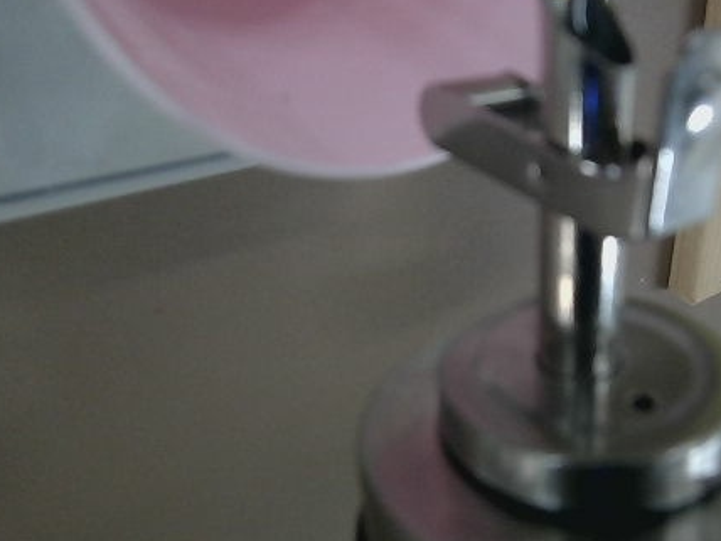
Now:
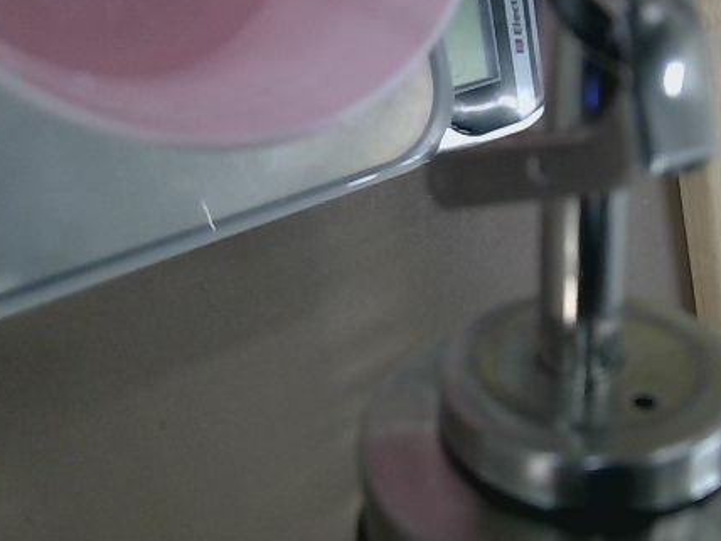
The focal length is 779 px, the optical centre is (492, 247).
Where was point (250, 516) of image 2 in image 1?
[224, 406]
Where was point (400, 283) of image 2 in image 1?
[405, 213]
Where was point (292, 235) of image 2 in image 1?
hidden
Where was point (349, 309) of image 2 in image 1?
[352, 230]
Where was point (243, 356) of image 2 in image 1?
[245, 260]
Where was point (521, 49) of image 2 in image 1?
hidden
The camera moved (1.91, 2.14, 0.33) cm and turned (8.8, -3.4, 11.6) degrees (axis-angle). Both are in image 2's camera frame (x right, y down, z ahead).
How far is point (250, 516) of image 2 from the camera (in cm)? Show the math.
In image 1: (224, 406)
Lens distortion: small
Corrected for the turn = (224, 406) rotated by (-8.8, 3.4, -11.6) degrees = (313, 580)
Disparity in y = 580 - 516 = 64 px
Pixels from centre = 580 - 247 = 333 px
Depth = (focal length × move down - pixels from centre × move ahead) / disparity = (779 × 2.14 - 333 × 0.33) / 64 = (1667.06 - 109.89) / 64 = 1557.17 / 64 = 24.3 cm
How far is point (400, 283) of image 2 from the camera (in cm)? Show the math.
In image 1: (405, 213)
Lens distortion: small
Corrected for the turn = (405, 213) rotated by (-8.8, 3.4, -11.6) degrees = (458, 346)
Disparity in y = 346 - 283 = 63 px
Pixels from centre = 346 - 247 = 99 px
Depth = (focal length × move down - pixels from centre × move ahead) / disparity = (779 × 2.14 - 99 × 0.33) / 63 = (1667.06 - 32.67) / 63 = 1634.39 / 63 = 25.9 cm
